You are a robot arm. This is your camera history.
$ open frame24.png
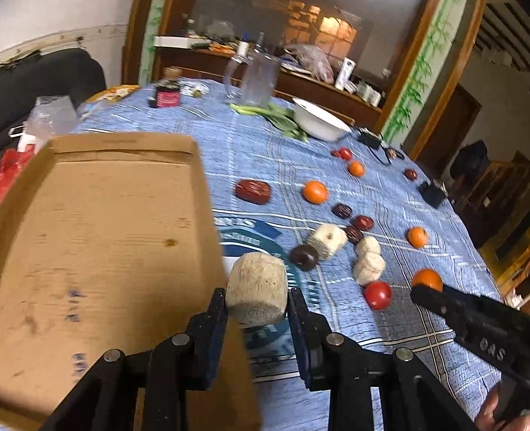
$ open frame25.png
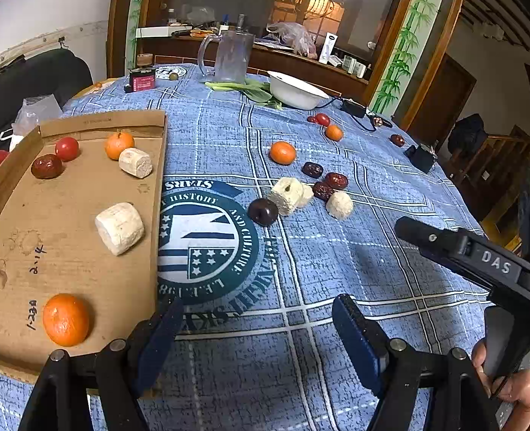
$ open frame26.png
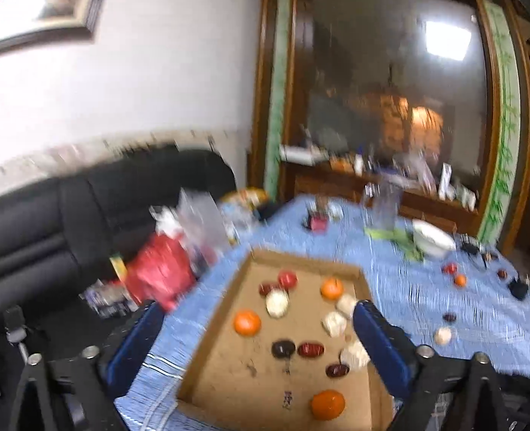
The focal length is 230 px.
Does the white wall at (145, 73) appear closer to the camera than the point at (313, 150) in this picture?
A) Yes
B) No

A) Yes

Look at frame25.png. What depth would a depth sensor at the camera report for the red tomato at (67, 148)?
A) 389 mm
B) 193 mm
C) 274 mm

B) 193 mm

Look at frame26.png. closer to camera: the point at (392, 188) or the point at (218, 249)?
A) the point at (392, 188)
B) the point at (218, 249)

A) the point at (392, 188)

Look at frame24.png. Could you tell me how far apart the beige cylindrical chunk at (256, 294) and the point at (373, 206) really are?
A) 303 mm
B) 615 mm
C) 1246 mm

A) 303 mm

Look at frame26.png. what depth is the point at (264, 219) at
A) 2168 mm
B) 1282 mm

B) 1282 mm

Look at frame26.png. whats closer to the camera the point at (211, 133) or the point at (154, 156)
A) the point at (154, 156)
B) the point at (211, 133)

A) the point at (154, 156)

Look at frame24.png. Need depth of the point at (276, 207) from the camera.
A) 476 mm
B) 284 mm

B) 284 mm

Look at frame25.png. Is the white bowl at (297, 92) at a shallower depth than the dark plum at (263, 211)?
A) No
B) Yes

A) No

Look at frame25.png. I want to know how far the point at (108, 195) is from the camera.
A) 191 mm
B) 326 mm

A) 191 mm

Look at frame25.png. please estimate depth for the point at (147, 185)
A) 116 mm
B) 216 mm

B) 216 mm

